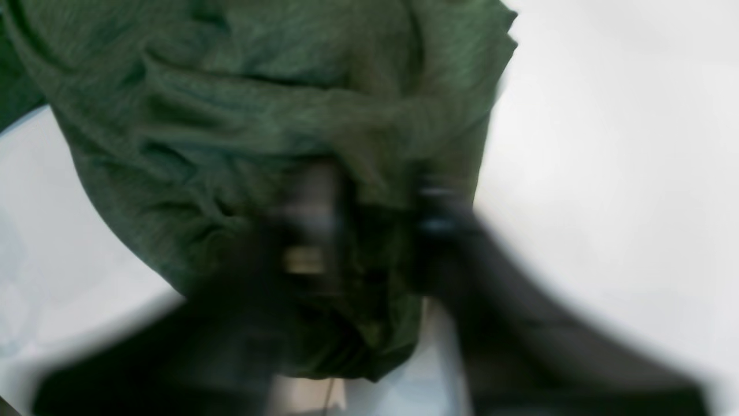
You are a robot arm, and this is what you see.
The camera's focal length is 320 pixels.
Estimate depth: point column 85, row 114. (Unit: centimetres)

Maybe 15.6 centimetres.

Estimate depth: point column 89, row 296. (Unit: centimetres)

Maybe 20.0 centimetres.

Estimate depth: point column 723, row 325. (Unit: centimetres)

Maybe 15.2 centimetres.

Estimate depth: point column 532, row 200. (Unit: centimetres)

Maybe 15.9 centimetres.

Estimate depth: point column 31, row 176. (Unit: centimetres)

Maybe 19.8 centimetres.

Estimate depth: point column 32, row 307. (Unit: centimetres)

Maybe 20.8 centimetres.

